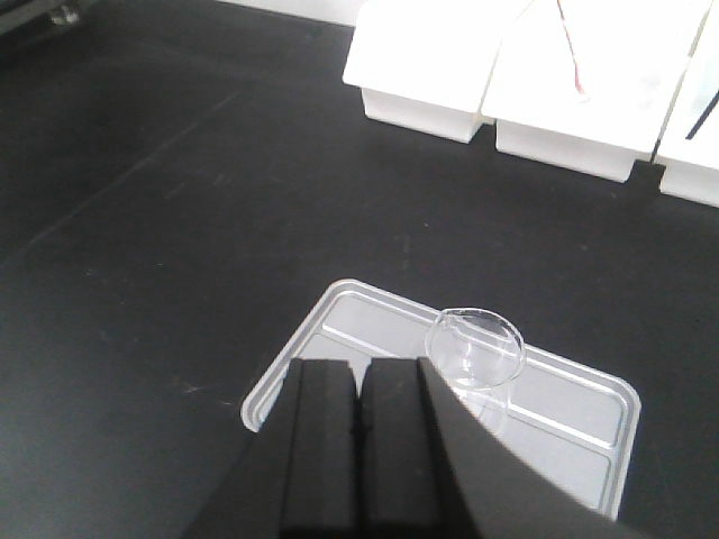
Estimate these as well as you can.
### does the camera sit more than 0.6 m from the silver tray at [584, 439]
No.

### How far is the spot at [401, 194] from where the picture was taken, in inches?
21.5

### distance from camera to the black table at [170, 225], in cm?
53.6

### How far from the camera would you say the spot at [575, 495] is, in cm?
33.0

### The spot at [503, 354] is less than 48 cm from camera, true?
Yes.

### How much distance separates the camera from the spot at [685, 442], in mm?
355

